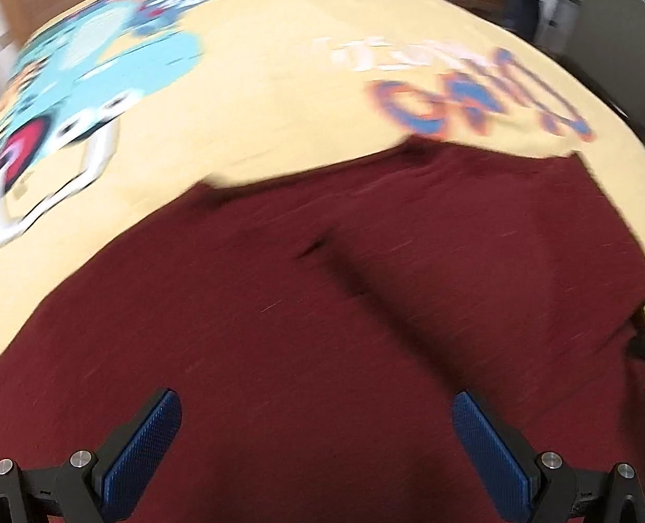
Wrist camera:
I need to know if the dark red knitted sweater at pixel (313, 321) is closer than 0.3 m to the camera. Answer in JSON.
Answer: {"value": true}
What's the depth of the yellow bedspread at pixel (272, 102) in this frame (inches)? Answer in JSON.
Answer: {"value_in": 12.5}
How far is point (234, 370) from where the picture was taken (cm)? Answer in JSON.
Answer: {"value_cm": 17.5}
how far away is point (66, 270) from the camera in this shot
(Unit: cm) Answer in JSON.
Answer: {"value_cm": 22.9}
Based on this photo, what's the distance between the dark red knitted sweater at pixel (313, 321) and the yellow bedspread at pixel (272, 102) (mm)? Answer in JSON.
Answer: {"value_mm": 249}
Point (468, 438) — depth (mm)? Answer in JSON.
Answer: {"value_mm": 89}
